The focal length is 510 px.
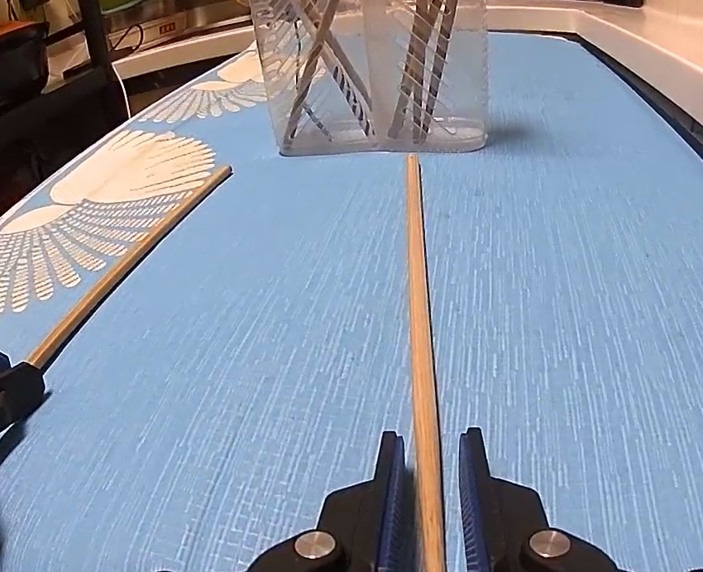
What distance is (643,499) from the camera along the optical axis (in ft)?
0.340

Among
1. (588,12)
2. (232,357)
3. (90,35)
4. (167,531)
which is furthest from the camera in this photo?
(90,35)

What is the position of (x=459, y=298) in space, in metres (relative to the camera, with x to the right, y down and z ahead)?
(0.039, 0.004, 0.180)

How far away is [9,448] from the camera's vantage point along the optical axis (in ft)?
0.487

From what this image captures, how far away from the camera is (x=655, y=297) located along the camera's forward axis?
6.48 inches

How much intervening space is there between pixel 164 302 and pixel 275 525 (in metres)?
0.122

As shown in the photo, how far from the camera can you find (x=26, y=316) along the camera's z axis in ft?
0.731

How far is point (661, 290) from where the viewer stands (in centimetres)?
16.8

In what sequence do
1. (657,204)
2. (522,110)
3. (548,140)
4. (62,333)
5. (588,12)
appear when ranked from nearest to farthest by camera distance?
(62,333) < (657,204) < (548,140) < (522,110) < (588,12)

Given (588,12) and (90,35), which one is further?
(90,35)

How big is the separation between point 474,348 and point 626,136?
0.238 m

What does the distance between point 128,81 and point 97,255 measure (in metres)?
0.744

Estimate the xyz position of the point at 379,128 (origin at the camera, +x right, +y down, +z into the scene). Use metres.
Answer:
(0.015, -0.099, 0.309)

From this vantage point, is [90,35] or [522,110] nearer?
[522,110]

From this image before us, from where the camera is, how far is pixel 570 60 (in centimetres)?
51.4

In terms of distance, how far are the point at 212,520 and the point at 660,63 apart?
1.437 ft

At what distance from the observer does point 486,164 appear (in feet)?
0.909

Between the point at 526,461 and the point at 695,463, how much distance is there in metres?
0.049

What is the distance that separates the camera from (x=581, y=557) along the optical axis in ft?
0.222

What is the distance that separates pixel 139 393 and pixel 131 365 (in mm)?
18

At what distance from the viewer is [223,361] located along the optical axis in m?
0.170

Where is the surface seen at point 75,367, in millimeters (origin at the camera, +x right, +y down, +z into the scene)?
(-112, 30, 182)

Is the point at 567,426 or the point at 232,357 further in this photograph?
the point at 232,357
